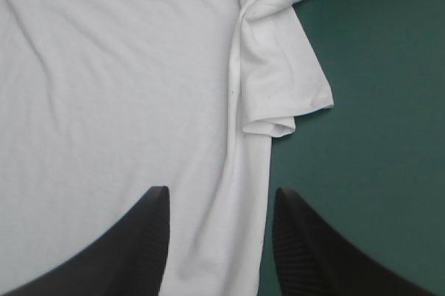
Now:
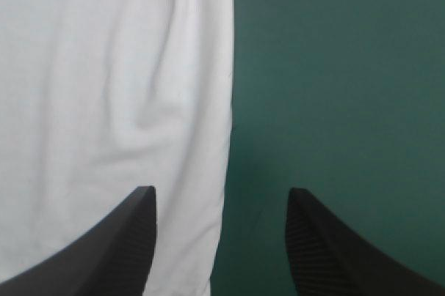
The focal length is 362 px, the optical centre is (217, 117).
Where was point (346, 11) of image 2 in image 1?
[362, 196]
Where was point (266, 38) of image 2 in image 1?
hidden
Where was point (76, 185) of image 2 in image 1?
out of view
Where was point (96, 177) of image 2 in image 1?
out of view
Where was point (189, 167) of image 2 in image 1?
out of view
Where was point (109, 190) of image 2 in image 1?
out of view
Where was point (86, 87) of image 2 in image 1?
hidden
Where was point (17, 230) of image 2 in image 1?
out of view
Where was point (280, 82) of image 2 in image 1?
hidden
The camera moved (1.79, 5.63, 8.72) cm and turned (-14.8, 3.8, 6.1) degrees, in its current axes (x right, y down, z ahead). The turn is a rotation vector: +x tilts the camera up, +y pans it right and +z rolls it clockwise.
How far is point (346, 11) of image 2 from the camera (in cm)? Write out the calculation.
In image 1: (362, 196)
Lens distortion: small
With the camera's turn undone = (362, 196) rotated by (14.8, -3.8, -6.1) degrees = (335, 87)
Shift in y = 87 - 11 = 76 px
Pixels from centre = 87 - 117 = -30 px
Depth = (focal length · move down - pixels from centre · move ahead) / shift = (362 · 5.63 - (-30) · 8.72) / 76 = (2038.06 - (-261.6)) / 76 = 2299.66 / 76 = 30.3 cm
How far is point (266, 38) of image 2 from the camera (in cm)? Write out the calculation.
In image 1: hidden, so can't triangulate
Estimated depth ≈ 30.4 cm
